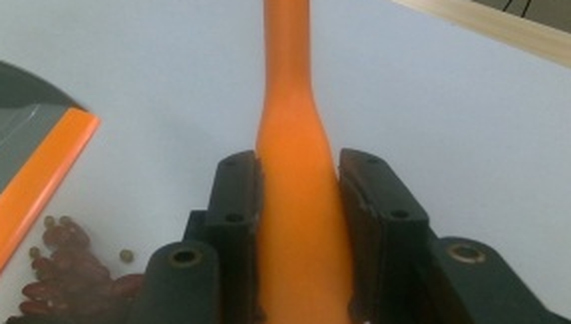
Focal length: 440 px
Prompt: Between point <384, 73> and point <212, 159>, which is further from where the shot was taken?
Response: point <384, 73>

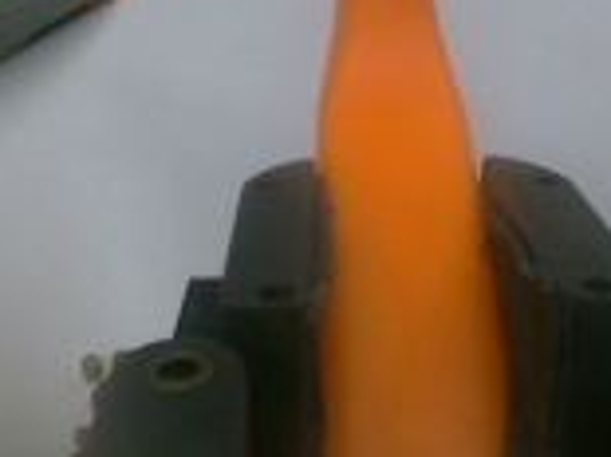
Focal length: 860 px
Prompt: Between point <104, 163> and point <289, 407>, which is further from where the shot was taken?
Response: point <104, 163>

